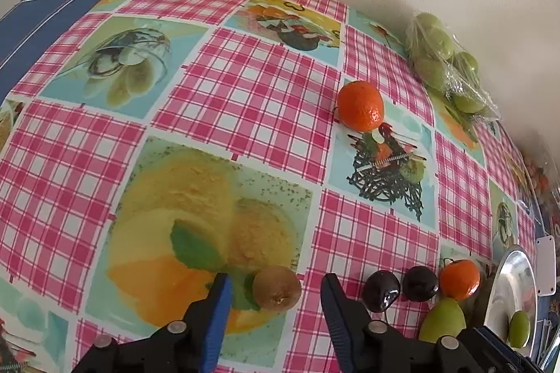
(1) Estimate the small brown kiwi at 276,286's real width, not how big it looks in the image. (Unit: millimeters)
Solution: 25 millimeters
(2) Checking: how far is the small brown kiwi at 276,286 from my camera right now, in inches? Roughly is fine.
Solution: 5 inches
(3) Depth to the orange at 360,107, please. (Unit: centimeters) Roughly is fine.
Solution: 16 centimeters
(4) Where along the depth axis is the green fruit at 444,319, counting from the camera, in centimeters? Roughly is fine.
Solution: 15 centimeters
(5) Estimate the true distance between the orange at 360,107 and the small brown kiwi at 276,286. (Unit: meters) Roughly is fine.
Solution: 0.13 meters
